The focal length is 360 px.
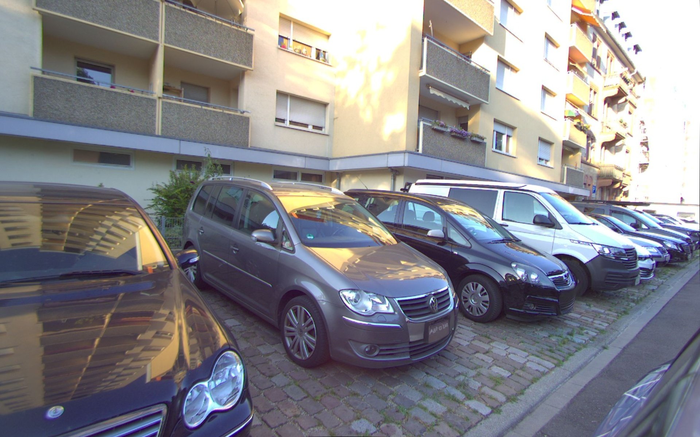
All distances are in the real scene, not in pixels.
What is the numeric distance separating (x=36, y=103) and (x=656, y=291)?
14827 mm

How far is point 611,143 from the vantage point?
96.3 feet

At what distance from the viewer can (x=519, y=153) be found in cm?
1793

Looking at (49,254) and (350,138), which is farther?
(350,138)

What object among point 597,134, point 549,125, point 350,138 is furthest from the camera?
point 597,134

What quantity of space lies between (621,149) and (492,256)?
34.0 meters

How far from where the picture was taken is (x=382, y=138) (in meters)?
13.0

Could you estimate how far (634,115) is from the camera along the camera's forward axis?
31.6 m

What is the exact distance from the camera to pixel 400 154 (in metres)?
11.6

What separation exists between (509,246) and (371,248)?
2.22m

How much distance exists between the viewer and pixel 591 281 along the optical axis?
637 cm

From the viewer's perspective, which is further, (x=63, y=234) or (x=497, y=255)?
(x=497, y=255)

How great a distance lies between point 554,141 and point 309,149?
15.5 m

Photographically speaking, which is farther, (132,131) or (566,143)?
(566,143)

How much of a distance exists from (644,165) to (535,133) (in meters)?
27.6

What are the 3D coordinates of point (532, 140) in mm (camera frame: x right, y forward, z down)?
(9753, 18888, -3726)

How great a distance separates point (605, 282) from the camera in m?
6.01

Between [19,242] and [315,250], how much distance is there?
9.51 feet

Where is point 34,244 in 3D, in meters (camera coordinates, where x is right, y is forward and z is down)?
(-3.04, 3.54, 0.29)

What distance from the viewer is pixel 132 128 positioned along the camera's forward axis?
34.1 feet

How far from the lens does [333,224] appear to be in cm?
545

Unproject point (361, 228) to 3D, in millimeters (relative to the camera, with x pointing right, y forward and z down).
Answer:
(188, 4298, 158)

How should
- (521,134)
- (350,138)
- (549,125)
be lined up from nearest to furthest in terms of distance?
1. (350,138)
2. (521,134)
3. (549,125)
